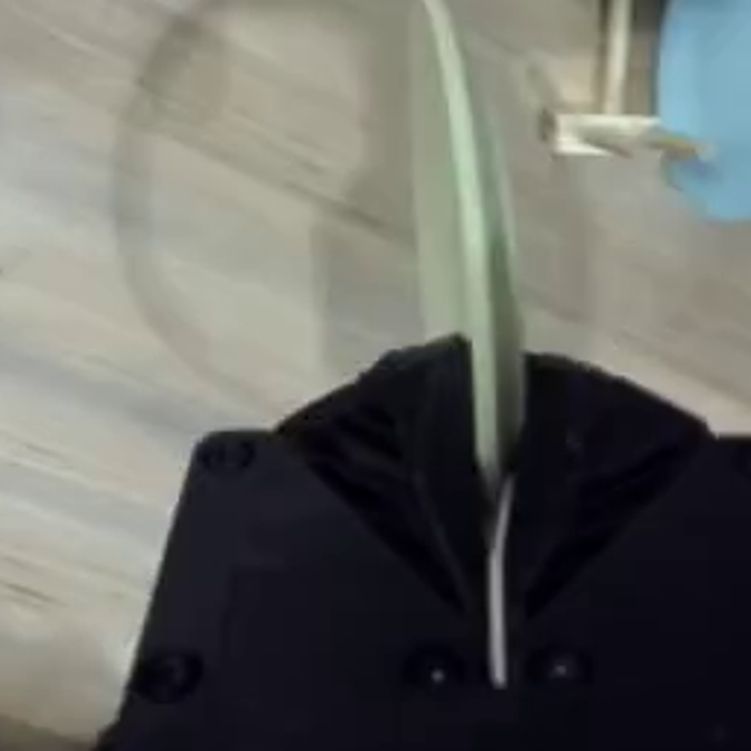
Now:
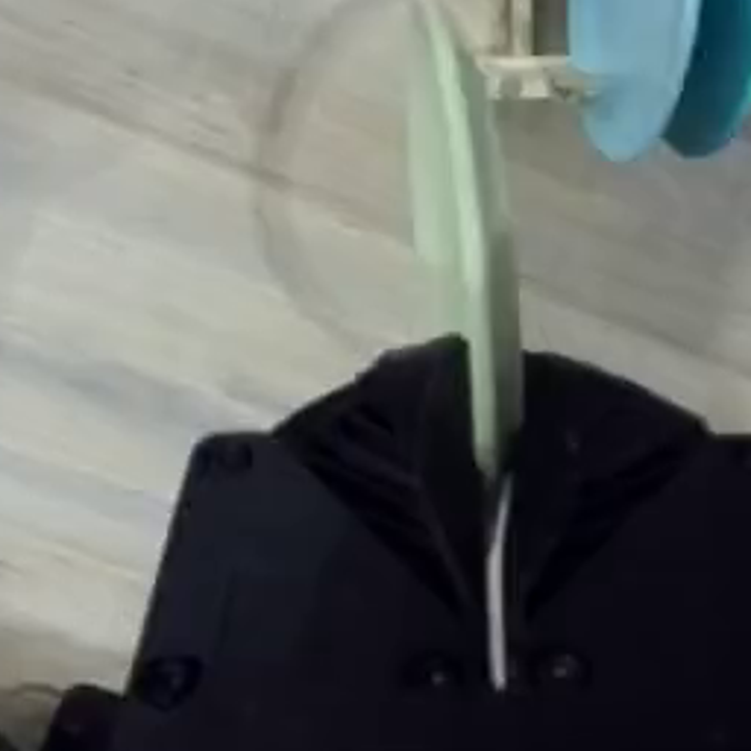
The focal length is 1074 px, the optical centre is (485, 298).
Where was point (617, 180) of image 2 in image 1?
[688, 234]
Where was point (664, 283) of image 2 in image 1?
[716, 330]
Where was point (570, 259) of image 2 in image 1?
[634, 306]
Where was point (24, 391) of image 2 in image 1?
[92, 423]
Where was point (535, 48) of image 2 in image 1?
[625, 108]
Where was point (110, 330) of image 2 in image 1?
[186, 363]
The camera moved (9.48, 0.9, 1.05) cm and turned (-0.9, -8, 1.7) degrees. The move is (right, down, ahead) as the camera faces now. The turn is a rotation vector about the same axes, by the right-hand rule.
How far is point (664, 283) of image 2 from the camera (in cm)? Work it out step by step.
In image 1: (716, 330)
Lens distortion: small
Corrected for the turn = (716, 330) rotated by (0.9, 8, -1.7) degrees = (879, 305)
Shift in x = 879 - 664 = 215 px
Pixels from centre = 879 - 485 = 394 px
Depth = (focal length * move right - pixels from centre * move ahead) / shift = (1074 * 9.48 - 394 * 1.05) / 215 = (10181.52 - 413.7) / 215 = 9767.82 / 215 = 45.4 cm
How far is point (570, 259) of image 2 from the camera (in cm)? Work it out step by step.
In image 1: (634, 306)
Lens distortion: small
Corrected for the turn = (634, 306) rotated by (0.9, 8, -1.7) degrees = (791, 282)
Shift in x = 791 - 570 = 221 px
Pixels from centre = 791 - 485 = 306 px
Depth = (focal length * move right - pixels from centre * move ahead) / shift = (1074 * 9.48 - 306 * 1.05) / 221 = (10181.52 - 321.3) / 221 = 9860.22 / 221 = 44.6 cm
